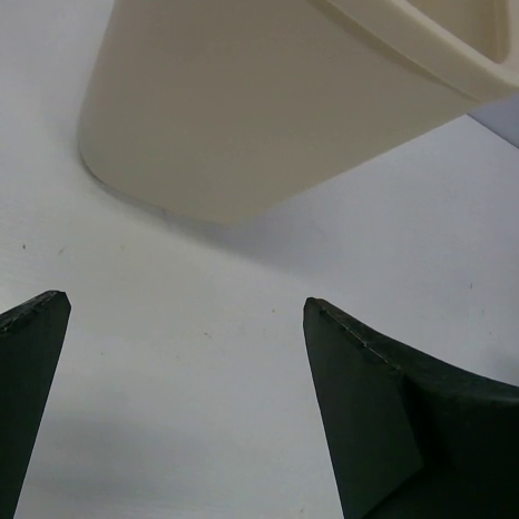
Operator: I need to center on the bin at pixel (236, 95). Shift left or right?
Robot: right
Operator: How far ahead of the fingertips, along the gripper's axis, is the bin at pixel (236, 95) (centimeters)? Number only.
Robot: 12.8
